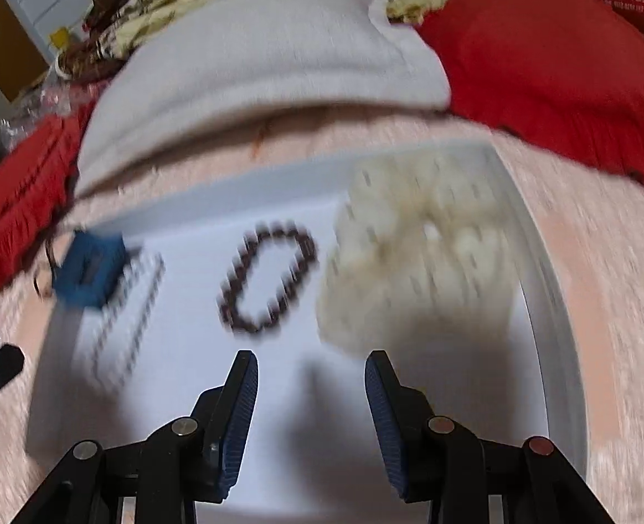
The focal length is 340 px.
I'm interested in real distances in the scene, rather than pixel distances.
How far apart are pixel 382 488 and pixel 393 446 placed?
86 mm

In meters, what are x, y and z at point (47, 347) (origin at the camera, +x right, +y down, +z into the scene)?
(-0.219, 0.067, 0.202)

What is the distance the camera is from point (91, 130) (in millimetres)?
301

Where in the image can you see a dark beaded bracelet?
[269, 278]

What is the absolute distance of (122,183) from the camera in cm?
34.1

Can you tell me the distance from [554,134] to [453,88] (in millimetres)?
98

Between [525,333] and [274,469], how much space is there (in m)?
0.151

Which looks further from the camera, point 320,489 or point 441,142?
point 441,142

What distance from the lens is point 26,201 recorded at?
0.952ft

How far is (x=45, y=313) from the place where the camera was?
10.38 inches

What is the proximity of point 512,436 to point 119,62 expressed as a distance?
936 millimetres

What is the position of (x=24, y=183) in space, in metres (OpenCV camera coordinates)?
(-0.364, -0.102, 0.292)

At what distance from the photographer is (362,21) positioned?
24.7 centimetres

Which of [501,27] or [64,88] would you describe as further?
[64,88]

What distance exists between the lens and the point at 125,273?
24.9 centimetres

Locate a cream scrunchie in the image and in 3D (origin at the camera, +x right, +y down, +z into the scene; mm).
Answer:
(419, 264), at (46, 1, 155)

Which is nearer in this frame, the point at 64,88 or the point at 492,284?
the point at 492,284

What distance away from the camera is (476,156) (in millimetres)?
198

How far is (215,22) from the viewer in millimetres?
267
